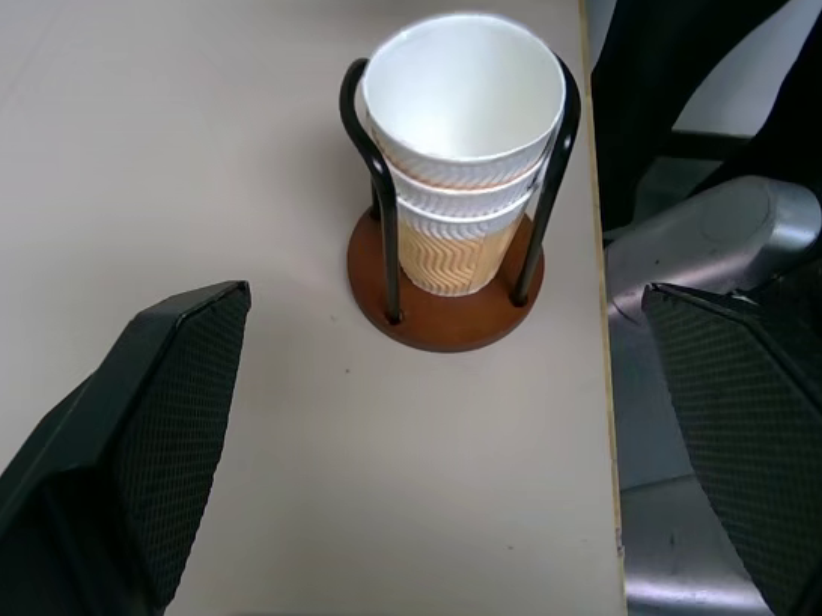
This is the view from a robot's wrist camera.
> Say the depth of the holder.
Options: 63.6 cm | 30.2 cm
30.2 cm
> Width across the top cup, please.
Options: 4.5 cm | 11.3 cm | 7.1 cm
7.1 cm
> Distance from the top cup seen at column 464, row 89 to the holder seen at column 423, row 321?
Options: 21.8 cm | 11.9 cm | 3.5 cm | 6.5 cm
11.9 cm
> How far does the top cup lie from the point of view of this shot?
Options: 12.4 cm | 23.9 cm
23.9 cm
